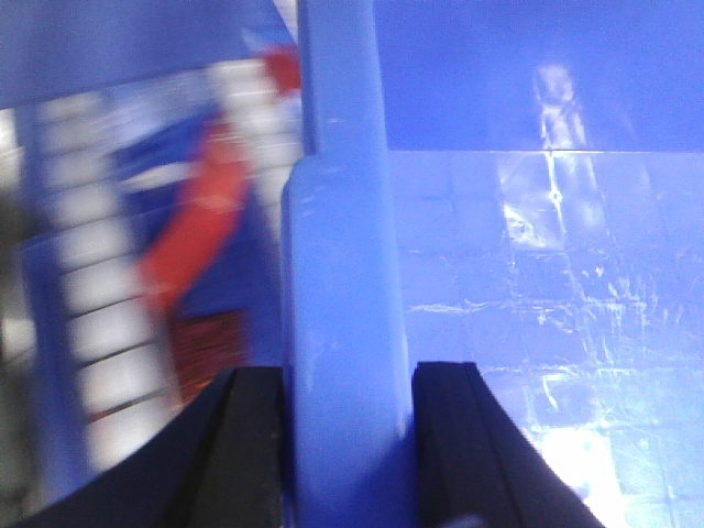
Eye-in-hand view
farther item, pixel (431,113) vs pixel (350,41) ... Pixel (431,113)
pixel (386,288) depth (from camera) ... 10.5 cm
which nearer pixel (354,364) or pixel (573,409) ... Pixel (354,364)
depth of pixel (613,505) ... 26.4 cm
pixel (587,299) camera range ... 30.0 cm
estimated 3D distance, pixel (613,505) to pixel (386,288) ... 23.3 cm
